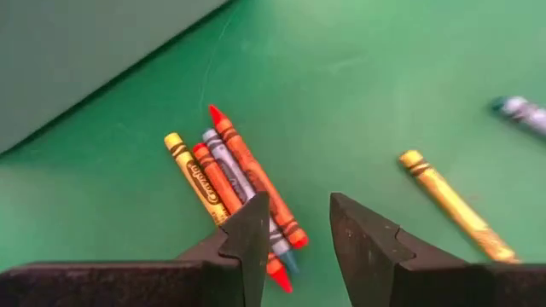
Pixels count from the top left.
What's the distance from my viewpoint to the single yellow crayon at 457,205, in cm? It's about 14 centimeters away.
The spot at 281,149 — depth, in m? Roughly 0.16 meters.
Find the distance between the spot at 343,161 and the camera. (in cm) About 15 centimeters from the camera.
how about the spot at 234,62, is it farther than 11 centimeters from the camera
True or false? True
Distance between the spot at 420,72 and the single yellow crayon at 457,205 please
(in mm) Looks like 74 millimeters.
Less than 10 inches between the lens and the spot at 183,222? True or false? True
